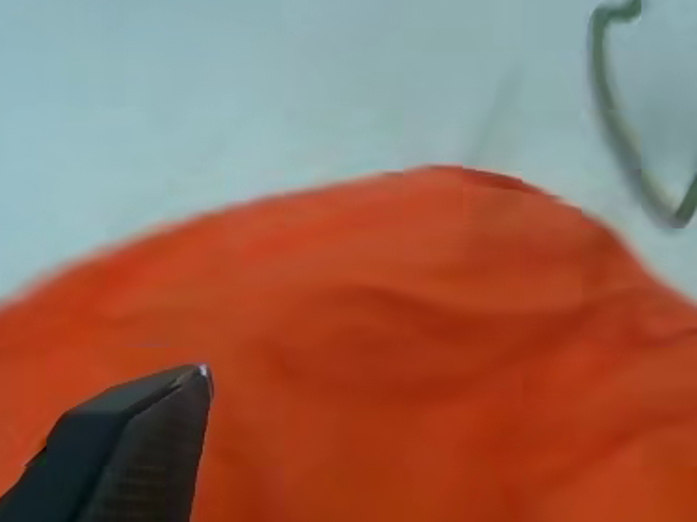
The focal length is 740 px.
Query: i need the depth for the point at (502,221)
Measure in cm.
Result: 26.8
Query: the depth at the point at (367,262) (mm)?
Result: 253
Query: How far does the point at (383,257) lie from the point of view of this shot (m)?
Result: 0.256
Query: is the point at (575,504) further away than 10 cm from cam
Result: Yes.
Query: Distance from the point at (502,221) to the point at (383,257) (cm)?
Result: 4.8
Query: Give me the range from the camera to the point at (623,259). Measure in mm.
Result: 265
